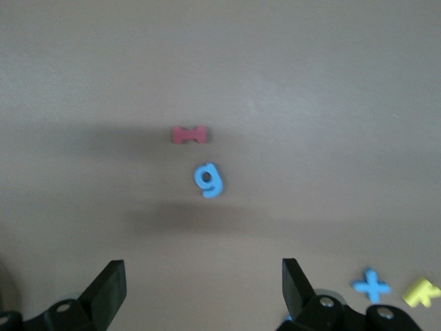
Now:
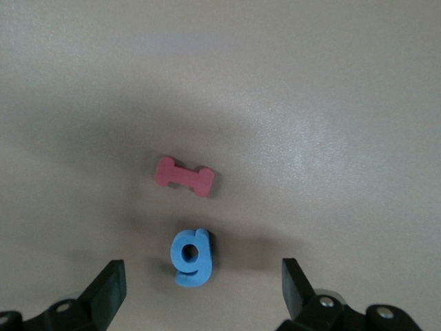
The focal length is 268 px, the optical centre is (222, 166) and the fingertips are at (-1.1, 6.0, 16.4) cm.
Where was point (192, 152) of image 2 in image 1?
[189, 119]
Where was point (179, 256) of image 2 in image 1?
[200, 181]
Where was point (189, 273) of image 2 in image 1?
[209, 189]
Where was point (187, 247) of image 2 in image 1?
[204, 175]
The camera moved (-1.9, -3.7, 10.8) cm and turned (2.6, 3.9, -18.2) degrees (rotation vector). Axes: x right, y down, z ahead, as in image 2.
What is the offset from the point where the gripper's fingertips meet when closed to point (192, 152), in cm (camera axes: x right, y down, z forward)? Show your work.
In image 1: (189, 119)
Lens distortion: small
Corrected for the turn = (189, 119) rotated by (-2.6, -3.9, 18.2) degrees = (185, 120)
Shift in y = 120 - 152 = -32 px
Pixels from centre = 120 - 166 = -46 px
Depth = (focal length * move down - pixels from centre * move ahead) / shift = (268 * (-3.7) - (-46) * 10.8) / (-32) = (-991.6 - (-496.8)) / (-32) = -494.8 / (-32) = 15.5 cm
Right of the camera = (x - centre x) * depth / focal length = (192 - 222) * 15.5 / 268 = -1.7 cm
Down from the camera = (y - centre y) * depth / focal length = (152 - 166) * 15.5 / 268 = -0.8 cm
Offset = (right, down, depth) - fingertips = (-1.7, -0.8, 15.5) - (-1.1, 6.0, 16.4) = (-0.6, -6.8, -0.9) cm
Would closing now pinch that exact spot? no
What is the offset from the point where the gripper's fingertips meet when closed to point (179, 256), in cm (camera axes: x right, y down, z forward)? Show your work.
In image 1: (200, 181)
Lens distortion: small
Corrected for the turn = (200, 181) rotated by (-2.6, -3.9, 18.2) degrees = (176, 183)
Shift in y = 183 - 256 = -73 px
Pixels from centre = 183 - 166 = 17 px
Depth = (focal length * move down - pixels from centre * move ahead) / shift = (268 * (-3.7) - 17 * 10.8) / (-73) = (-991.6 - 183.6) / (-73) = -1175.2 / (-73) = 16.1 cm
Right of the camera = (x - centre x) * depth / focal length = (179 - 222) * 16.1 / 268 = -2.6 cm
Down from the camera = (y - centre y) * depth / focal length = (256 - 166) * 16.1 / 268 = 5.4 cm
Offset = (right, down, depth) - fingertips = (-2.6, 5.4, 16.1) - (-1.1, 6.0, 16.4) = (-1.5, -0.6, -0.3) cm
Would closing now pinch that exact spot? yes
